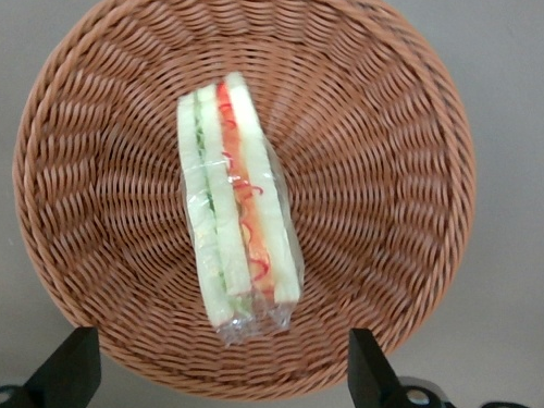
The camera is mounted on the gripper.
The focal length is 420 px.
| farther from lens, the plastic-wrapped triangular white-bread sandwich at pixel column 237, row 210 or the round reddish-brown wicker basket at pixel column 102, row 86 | round reddish-brown wicker basket |
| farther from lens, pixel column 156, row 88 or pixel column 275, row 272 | pixel column 156, row 88 |
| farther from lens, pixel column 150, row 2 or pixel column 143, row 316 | pixel column 143, row 316 |
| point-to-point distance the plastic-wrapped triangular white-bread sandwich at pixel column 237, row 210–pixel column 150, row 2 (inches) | 5.2 |
